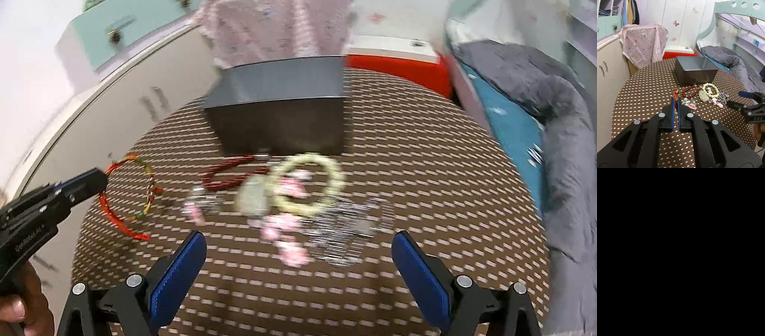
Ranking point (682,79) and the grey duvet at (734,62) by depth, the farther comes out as the grey duvet at (734,62).
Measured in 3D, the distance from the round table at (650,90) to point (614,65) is 76.7 cm.
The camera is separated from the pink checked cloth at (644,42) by 78.7 cm.
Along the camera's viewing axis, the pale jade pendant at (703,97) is 24.2 cm out.
